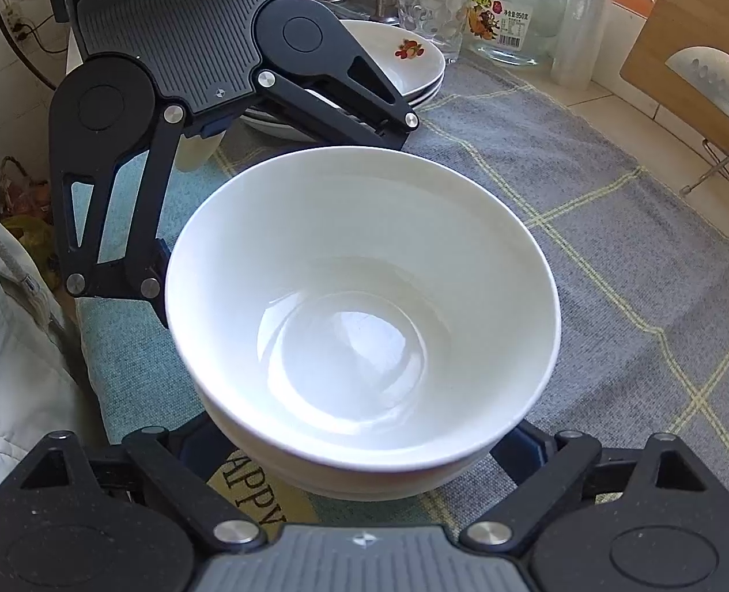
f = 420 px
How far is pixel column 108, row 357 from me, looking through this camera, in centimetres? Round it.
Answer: 19 cm or so.
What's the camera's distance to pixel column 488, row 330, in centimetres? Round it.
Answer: Somewhere near 13 cm.
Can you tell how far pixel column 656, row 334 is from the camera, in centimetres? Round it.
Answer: Its depth is about 20 cm.
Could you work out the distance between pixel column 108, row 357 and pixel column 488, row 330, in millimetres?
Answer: Looks like 184 mm.
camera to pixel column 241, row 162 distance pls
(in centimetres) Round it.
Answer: Maybe 29 cm.
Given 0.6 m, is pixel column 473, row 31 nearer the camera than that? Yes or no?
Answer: yes
